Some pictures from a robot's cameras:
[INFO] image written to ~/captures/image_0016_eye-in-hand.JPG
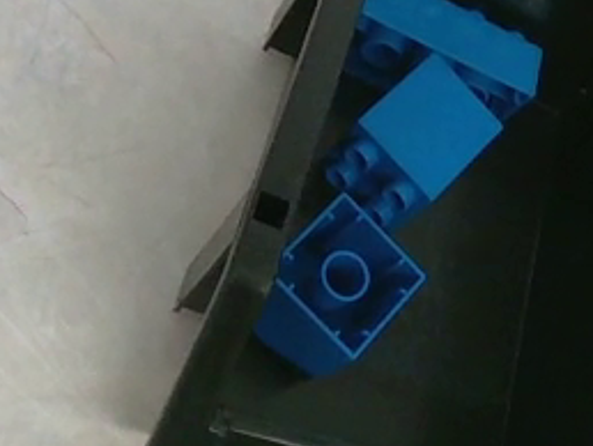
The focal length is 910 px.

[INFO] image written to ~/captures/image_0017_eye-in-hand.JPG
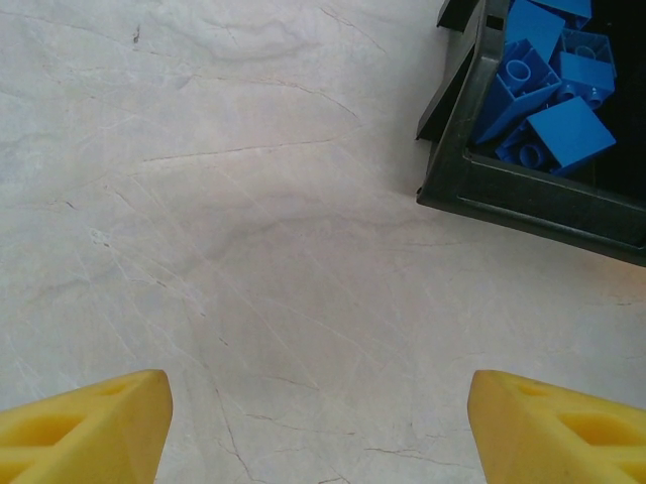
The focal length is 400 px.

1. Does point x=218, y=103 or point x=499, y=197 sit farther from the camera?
point x=218, y=103
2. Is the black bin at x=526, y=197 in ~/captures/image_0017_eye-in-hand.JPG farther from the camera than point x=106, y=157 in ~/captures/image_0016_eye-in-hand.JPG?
no
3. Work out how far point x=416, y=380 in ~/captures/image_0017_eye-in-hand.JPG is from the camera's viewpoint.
182 millimetres
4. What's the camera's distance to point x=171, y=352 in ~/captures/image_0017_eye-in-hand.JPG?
172 millimetres
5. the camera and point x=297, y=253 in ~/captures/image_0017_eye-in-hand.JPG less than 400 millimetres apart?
yes
